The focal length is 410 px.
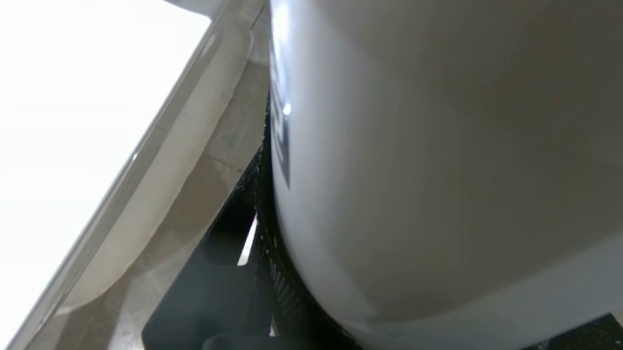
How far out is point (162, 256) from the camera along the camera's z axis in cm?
65.3

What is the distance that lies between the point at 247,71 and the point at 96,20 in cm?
46.8

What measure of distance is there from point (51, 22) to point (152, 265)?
0.45 m

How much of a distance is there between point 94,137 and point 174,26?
93 mm

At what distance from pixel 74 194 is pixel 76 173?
0.58 inches

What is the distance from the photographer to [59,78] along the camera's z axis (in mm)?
286

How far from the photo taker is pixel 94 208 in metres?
0.28

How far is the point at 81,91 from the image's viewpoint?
28.2 cm

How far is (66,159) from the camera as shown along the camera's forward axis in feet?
0.96

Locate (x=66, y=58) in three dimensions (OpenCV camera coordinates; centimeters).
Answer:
(-16.6, -8.0, 28.0)

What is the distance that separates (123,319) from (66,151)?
0.42m

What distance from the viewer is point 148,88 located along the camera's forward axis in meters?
0.27

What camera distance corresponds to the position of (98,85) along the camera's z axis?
27.8cm

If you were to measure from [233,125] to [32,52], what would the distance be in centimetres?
43.1

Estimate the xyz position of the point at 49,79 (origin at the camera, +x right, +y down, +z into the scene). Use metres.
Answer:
(-0.182, -0.067, 0.289)

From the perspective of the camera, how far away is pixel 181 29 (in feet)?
0.89

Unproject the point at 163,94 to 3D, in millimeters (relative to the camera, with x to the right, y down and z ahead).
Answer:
(-98, -54, 274)

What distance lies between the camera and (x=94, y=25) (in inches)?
10.69
